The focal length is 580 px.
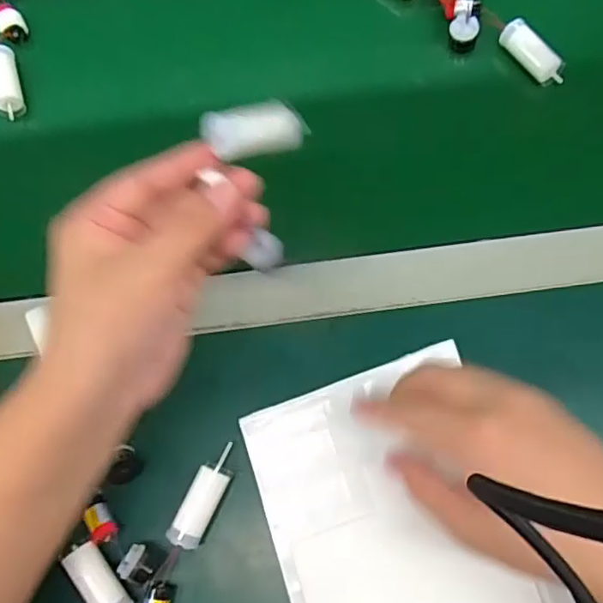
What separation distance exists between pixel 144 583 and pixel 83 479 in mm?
97

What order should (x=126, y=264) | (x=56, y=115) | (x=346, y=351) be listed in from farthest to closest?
(x=56, y=115) → (x=346, y=351) → (x=126, y=264)

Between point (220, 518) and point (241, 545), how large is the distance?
22 millimetres

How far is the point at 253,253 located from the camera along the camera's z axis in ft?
1.098

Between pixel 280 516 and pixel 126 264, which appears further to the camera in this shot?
pixel 280 516

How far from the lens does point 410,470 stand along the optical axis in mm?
309

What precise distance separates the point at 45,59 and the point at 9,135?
0.073 metres

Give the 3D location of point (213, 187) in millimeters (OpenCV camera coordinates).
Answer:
(-45, -58, 303)

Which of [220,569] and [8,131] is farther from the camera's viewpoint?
[8,131]

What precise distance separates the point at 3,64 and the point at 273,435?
1.175ft

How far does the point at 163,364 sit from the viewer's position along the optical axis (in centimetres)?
31.8

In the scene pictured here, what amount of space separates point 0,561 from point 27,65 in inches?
15.39

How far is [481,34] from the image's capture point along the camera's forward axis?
46.1cm

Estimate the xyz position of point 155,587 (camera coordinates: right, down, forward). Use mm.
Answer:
(-88, 173, 347)

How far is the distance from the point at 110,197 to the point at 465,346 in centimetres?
27.8

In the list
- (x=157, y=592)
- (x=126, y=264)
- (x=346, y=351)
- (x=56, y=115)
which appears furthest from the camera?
(x=56, y=115)

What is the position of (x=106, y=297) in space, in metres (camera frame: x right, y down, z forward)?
(-0.092, -0.001, 0.282)

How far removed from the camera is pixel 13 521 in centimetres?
27.1

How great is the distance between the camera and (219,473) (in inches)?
14.18

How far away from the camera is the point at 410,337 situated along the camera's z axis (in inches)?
17.39

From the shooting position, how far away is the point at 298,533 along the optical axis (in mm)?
356

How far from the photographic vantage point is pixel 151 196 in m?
0.315

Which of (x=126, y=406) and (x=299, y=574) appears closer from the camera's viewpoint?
(x=126, y=406)
